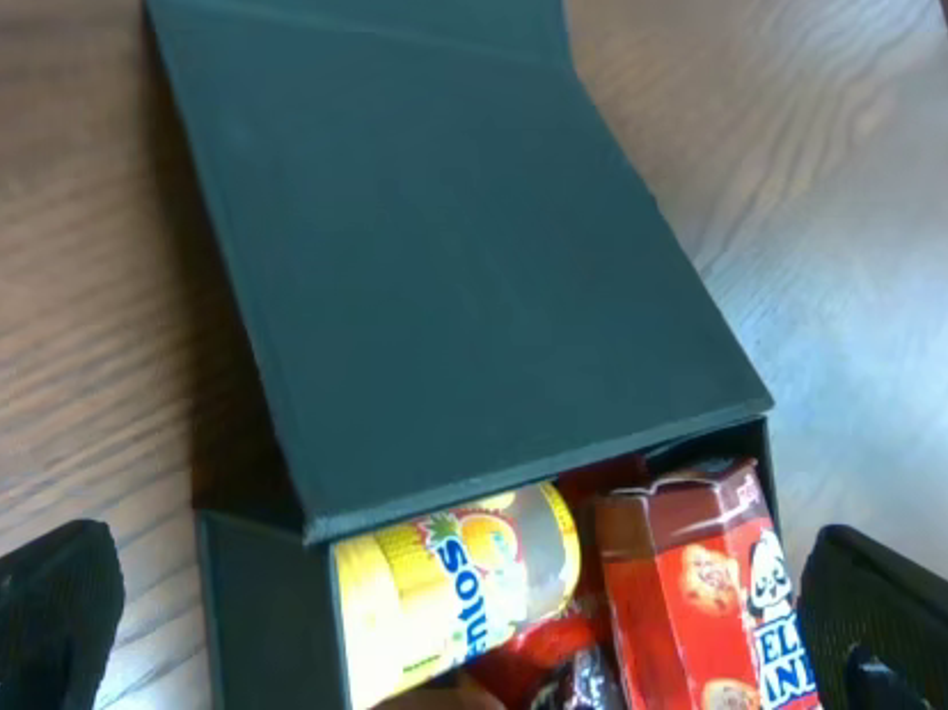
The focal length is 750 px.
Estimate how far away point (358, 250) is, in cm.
21.6
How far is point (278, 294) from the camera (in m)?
0.19
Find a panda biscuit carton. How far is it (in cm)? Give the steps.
Pixel: (701, 592)
Endpoints: (614, 618), (788, 578)
Size in pixels = sqrt((788 - 614)**2 + (618 - 578)**2) = 179 px
True size ~ 6.1 cm
Distance = focal length * true size / size in pixels = 750 * 6.1 / 179 = 25.6 cm
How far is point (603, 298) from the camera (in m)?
0.27
